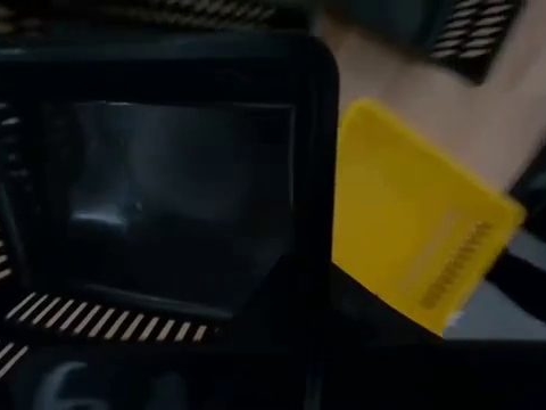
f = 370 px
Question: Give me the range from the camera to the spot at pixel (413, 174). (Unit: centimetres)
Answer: 27.1

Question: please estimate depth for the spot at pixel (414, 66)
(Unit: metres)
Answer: 0.270

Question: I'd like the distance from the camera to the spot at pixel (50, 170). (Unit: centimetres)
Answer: 18.7

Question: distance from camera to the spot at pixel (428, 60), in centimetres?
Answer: 27.1

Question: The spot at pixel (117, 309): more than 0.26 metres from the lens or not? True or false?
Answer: false

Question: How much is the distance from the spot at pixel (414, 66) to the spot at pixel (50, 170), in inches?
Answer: 9.8

